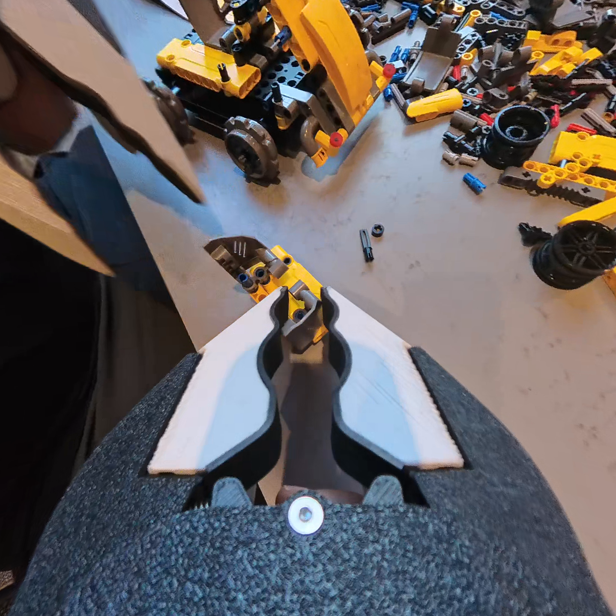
farther object (the spot at 377,600 | the spot at 164,336) = The spot at 164,336.
the spot at 610,128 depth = 194mm.
estimated depth of the spot at 396,229 = 191mm.
the spot at 10,601 camera range = 170mm.
depth to the spot at 298,195 = 208mm.
the spot at 260,496 distance to camera = 148mm.
